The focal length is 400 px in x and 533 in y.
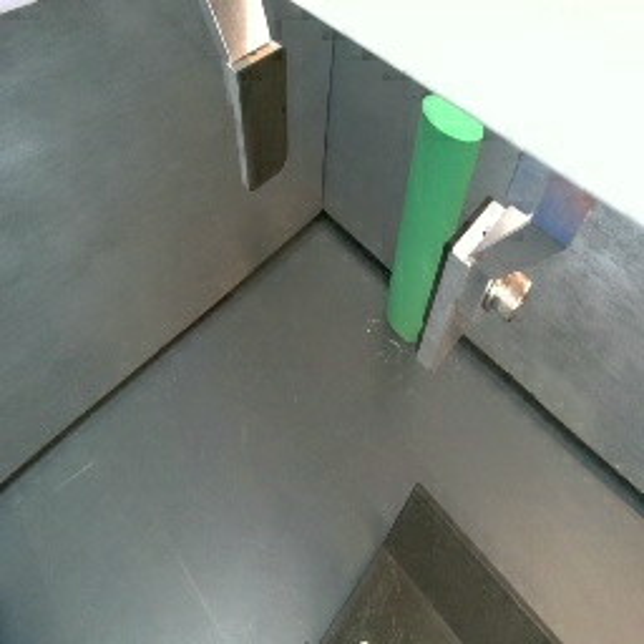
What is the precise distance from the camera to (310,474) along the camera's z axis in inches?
11.44

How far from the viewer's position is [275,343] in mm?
344

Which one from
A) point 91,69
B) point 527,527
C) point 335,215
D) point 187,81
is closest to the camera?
point 527,527

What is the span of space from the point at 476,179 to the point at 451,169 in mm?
112

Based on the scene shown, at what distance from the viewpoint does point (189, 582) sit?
0.256m

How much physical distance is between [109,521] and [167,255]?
6.27 inches

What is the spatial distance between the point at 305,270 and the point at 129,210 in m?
0.159

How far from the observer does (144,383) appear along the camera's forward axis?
12.74 inches

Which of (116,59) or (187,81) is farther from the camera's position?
(187,81)

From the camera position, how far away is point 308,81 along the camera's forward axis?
39.6cm

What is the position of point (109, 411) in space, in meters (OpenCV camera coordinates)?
(-0.163, 0.052, 0.311)

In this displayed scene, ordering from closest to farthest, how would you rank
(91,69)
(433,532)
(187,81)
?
(433,532) < (91,69) < (187,81)

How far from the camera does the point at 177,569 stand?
0.259 meters

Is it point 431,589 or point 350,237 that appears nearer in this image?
point 431,589

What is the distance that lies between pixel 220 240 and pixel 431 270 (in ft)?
0.605

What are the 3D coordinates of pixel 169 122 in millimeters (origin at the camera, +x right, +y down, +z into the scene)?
(-121, -127, 328)

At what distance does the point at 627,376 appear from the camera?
280 mm

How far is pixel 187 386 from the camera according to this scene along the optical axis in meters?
0.324

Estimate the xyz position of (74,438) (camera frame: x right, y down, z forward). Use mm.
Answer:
(-184, 66, 300)

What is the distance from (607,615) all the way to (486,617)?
0.294ft

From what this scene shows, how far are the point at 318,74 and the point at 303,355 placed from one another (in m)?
0.223

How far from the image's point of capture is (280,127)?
0.444 ft

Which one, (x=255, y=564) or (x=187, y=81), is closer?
(x=255, y=564)
